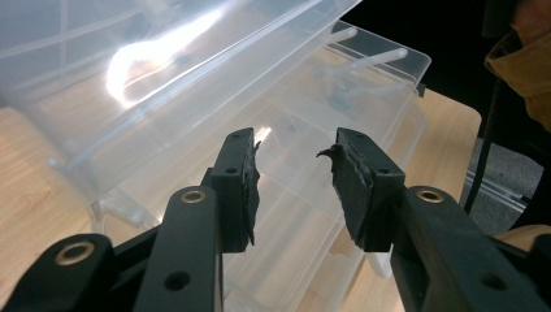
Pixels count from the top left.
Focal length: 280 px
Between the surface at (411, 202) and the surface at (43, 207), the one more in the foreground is the surface at (411, 202).
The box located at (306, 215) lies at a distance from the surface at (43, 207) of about 29.9 centimetres.
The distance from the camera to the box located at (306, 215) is 34.1 centimetres.
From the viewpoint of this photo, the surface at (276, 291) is 28.3 centimetres away.
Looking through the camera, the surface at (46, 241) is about 29.2 centimetres away.
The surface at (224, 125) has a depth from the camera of 41.8 centimetres.
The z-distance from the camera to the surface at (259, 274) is 29.2 centimetres.
